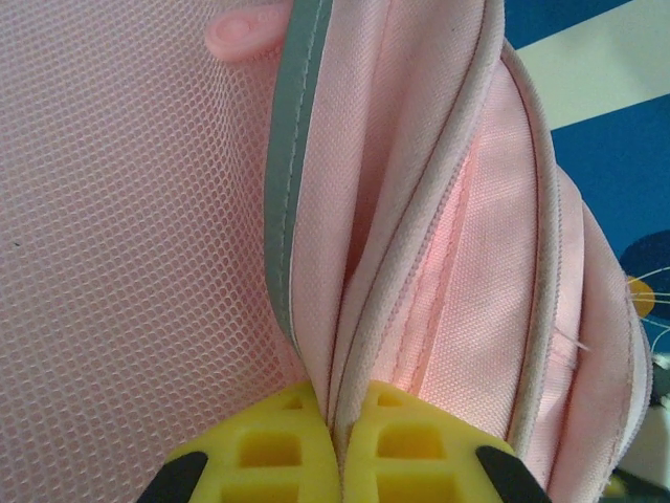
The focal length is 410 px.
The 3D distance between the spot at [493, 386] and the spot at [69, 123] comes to 142 mm.
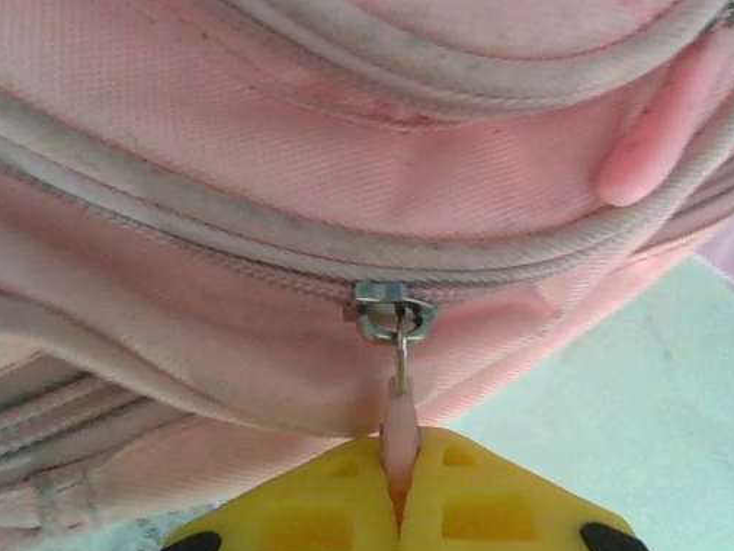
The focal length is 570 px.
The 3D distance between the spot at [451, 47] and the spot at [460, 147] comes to 20 mm.
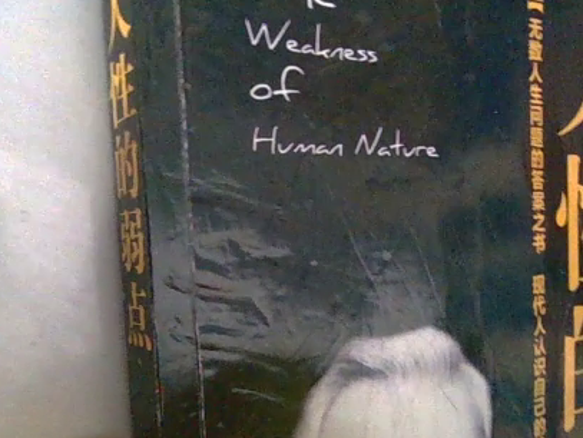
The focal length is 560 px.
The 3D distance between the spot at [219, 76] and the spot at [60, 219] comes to 33 mm.
